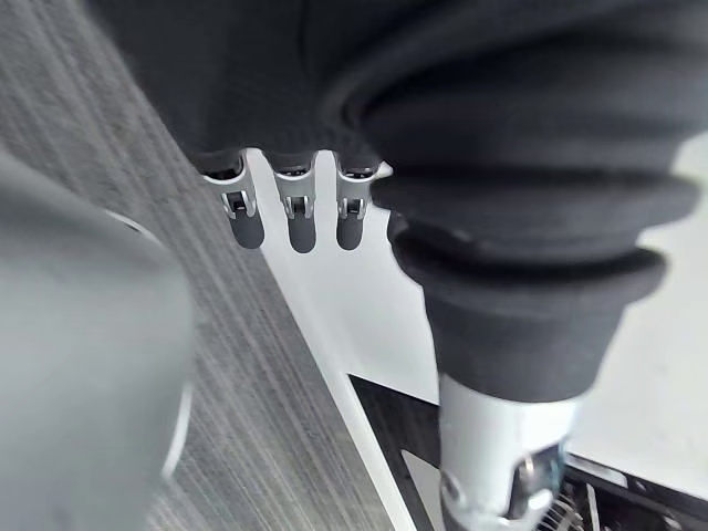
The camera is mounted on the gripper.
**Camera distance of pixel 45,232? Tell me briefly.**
5.6 in from the camera.

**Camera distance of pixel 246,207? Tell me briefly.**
5.9 in from the camera.

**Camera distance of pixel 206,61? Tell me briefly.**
2.4 in from the camera.

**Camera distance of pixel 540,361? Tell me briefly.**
2.7 in from the camera.

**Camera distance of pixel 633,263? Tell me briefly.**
2.4 in from the camera.

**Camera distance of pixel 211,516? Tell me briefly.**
25.2 in from the camera.

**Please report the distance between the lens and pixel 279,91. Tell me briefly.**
2.6 in, roughly.

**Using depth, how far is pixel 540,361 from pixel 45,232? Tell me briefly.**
Around 7.5 in.

